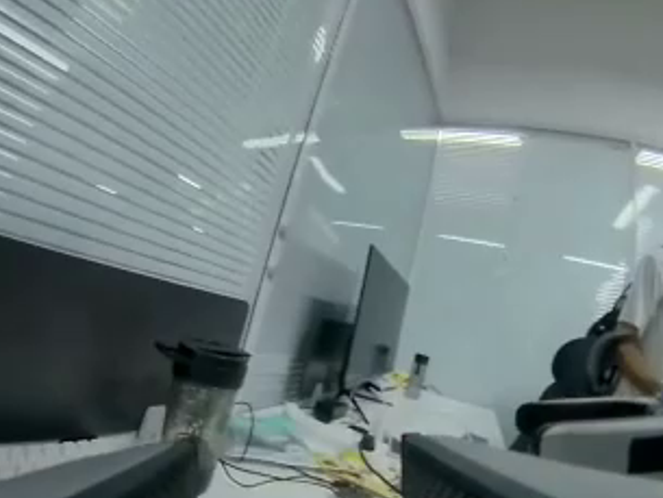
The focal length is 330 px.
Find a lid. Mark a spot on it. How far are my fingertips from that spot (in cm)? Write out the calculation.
Where the fingertips would meet: pixel (321, 431), depth: about 11.0 cm
Lid: pixel (201, 362), depth: about 35.3 cm
Ahead = object depth - fingertip depth = 35.3 - 11.0 = 24.3 cm
Right of the fingertips: about -11.8 cm
Down from the fingertips: about 3.7 cm
Total distance = sqrt(ahead^2 + right^2 + down^2) = sqrt(24.3^2 + (-11.8)^2 + 3.7^2) = 27.3 cm
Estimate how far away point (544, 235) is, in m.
1.509
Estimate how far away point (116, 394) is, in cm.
40.9
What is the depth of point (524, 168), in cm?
161.2
